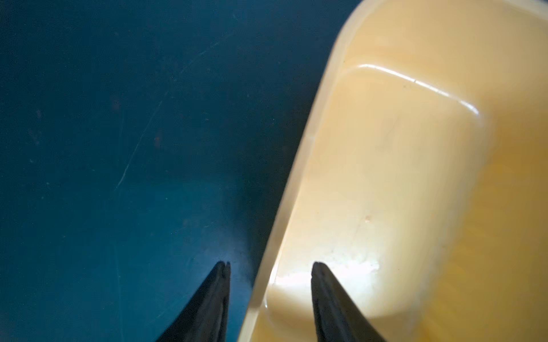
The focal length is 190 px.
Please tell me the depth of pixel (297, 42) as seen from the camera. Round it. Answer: 14cm.
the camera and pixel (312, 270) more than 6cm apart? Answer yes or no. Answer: Yes.
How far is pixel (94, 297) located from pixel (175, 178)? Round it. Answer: 11cm.
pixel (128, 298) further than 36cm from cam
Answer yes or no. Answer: No.
